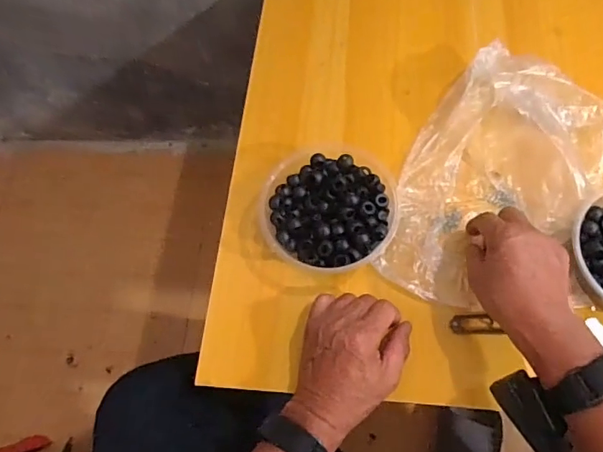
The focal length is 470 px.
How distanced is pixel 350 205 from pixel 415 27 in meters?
0.308

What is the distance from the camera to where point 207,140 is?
117.7 centimetres

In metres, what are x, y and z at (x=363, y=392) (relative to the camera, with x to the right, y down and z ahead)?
(0.056, 0.147, 0.423)

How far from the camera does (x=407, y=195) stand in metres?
0.533

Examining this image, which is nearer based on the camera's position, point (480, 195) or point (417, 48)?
point (480, 195)

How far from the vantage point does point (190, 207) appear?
3.804 feet

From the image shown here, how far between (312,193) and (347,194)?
0.047 meters

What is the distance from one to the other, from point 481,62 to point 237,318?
0.394m

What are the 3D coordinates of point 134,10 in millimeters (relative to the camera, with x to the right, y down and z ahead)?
(-293, -380, 840)

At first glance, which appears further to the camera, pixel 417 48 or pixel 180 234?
pixel 180 234

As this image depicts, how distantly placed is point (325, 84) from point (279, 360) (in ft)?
1.140

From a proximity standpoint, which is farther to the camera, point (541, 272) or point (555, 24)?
point (555, 24)

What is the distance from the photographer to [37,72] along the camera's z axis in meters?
1.099

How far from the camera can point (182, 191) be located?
3.811 feet

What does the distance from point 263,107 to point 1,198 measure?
918mm

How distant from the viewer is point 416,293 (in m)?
0.494

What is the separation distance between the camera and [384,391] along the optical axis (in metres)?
0.434

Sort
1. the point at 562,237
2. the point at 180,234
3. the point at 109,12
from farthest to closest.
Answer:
the point at 180,234 → the point at 109,12 → the point at 562,237

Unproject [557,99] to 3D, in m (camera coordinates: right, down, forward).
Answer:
(0.297, -0.146, 0.527)

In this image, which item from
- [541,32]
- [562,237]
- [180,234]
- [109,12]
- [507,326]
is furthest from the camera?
[180,234]

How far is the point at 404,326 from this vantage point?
1.552ft

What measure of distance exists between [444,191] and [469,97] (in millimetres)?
110

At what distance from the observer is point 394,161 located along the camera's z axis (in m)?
0.555
